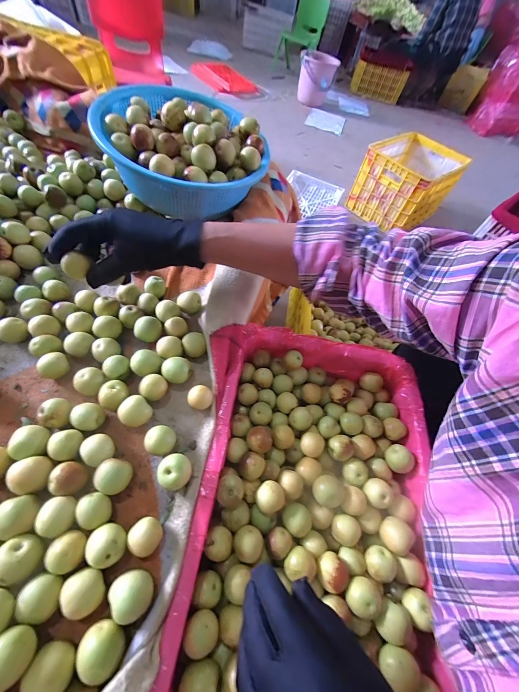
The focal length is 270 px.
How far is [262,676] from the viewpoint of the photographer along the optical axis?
0.529ft

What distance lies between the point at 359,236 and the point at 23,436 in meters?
0.41

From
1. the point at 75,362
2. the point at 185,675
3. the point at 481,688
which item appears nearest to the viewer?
the point at 481,688

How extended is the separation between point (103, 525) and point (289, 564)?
19.3cm

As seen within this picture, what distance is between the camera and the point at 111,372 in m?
0.32

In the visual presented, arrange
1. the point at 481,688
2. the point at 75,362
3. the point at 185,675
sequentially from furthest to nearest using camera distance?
the point at 75,362
the point at 185,675
the point at 481,688

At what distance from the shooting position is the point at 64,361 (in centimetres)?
32.6

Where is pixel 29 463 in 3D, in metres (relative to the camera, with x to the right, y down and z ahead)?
(-0.222, 0.114, 0.259)

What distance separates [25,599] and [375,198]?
1.63 metres

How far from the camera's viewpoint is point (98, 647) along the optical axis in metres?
0.20

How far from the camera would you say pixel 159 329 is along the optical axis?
0.37 metres

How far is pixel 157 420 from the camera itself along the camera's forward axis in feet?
1.06

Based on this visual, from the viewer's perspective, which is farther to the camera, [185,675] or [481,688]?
[185,675]

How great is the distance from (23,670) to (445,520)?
33.9 cm

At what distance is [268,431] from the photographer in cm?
35.7

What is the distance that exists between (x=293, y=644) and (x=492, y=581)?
14.6 centimetres

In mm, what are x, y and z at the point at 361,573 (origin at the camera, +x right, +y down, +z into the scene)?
(112, 251, 296)

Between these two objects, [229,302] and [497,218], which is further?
[497,218]

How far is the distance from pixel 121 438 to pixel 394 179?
146.3cm

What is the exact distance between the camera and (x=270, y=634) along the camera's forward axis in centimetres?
17.4

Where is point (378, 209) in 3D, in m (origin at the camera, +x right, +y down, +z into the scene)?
(0.590, -0.676, 1.326)

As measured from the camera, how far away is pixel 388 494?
32.6 centimetres

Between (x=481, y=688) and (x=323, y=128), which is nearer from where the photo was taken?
(x=481, y=688)
